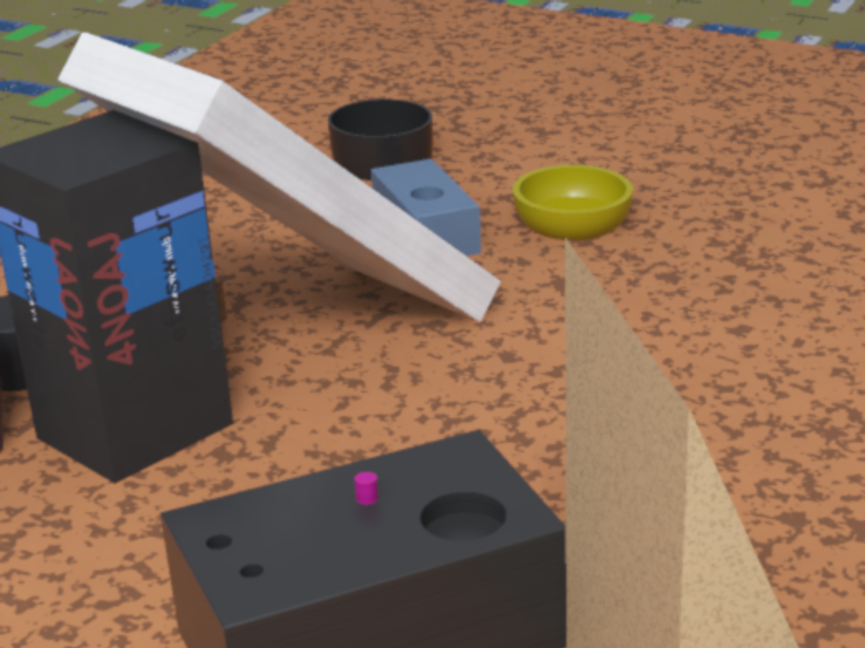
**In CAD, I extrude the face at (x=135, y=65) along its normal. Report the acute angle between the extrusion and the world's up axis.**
About 47°.

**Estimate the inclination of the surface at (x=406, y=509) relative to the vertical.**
About 90°.

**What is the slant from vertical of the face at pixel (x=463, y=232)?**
About 0°.

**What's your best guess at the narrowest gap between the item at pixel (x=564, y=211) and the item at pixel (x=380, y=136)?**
About 3 inches.

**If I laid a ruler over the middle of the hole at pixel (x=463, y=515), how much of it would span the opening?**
About 1 inch.

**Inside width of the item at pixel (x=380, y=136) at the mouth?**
About 2 inches.

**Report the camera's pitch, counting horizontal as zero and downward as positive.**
About 28°.

